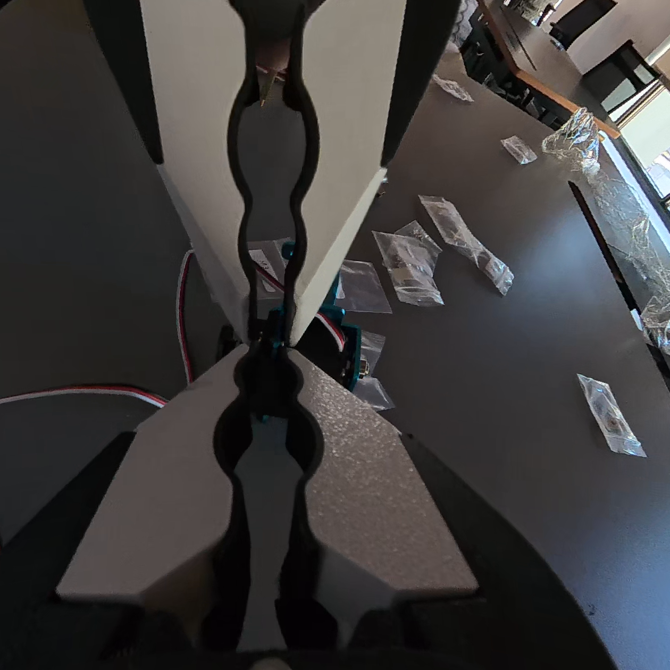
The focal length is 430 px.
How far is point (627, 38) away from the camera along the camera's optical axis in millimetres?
4866

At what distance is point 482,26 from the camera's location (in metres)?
3.078

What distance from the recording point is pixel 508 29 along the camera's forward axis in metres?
2.887

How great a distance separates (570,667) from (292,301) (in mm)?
110

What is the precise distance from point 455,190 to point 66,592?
45.0 centimetres

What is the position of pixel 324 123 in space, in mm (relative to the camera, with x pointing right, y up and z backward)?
(-5, 55, -123)

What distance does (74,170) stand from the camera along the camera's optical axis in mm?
221

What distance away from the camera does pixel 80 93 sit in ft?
0.844

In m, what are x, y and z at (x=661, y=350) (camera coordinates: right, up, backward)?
(0.312, -0.021, -0.472)

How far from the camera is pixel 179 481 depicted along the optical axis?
0.251ft

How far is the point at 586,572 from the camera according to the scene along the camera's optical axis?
0.242m

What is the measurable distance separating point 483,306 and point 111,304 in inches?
10.49

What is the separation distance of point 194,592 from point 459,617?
0.130 ft

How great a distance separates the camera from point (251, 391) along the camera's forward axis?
0.128 m

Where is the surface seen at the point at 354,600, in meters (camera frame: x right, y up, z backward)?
(0.003, -0.043, -0.065)

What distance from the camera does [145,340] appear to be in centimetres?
18.4

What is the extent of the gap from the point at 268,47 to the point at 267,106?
227 mm

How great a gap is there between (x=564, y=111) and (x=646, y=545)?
9.520 feet
